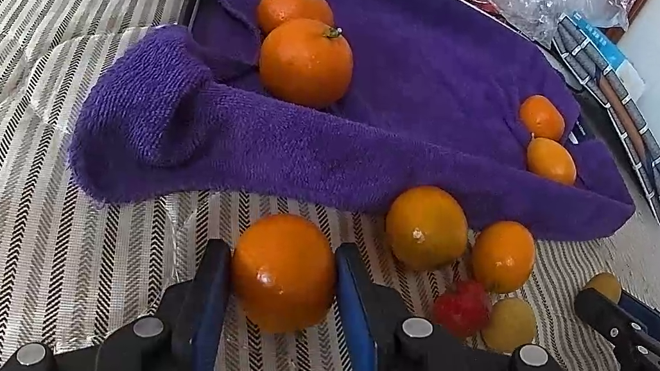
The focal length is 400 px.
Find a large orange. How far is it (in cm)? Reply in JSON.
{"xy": [282, 262], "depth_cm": 10.4}
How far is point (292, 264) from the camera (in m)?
0.104
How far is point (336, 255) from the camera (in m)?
0.112
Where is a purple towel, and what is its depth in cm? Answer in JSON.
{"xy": [183, 114], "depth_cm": 11.8}
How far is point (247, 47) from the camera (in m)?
0.190
